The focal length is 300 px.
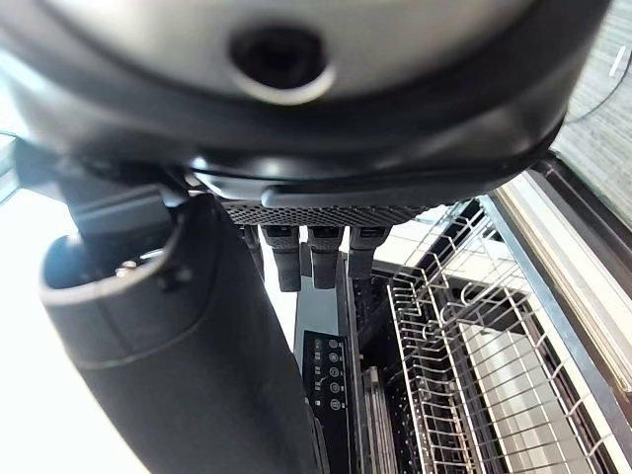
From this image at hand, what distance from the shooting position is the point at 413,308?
1.856 ft

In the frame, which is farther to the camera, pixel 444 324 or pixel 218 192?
pixel 444 324

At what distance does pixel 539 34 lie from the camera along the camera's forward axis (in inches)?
1.60

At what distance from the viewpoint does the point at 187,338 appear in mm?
52

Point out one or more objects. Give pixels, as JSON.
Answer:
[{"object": "pulled-out silver wire dishwasher rack", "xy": [474, 366]}]

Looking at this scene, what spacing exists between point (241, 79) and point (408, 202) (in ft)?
0.145

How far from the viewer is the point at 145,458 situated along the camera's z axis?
0.058 m

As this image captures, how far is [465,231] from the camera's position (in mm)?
552

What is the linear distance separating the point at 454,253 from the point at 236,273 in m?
0.575

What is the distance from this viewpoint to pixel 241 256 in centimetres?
6.3

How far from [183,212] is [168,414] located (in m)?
0.037

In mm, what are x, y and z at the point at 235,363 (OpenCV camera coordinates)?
(-16, 23, 60)

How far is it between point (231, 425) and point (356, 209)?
6.2cm

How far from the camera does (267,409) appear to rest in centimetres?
6.9

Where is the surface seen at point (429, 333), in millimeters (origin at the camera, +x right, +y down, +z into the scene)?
(204, 151, 533)

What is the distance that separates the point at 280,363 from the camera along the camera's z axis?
0.242 feet

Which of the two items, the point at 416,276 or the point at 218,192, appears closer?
the point at 218,192

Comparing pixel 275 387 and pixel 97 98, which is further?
pixel 275 387
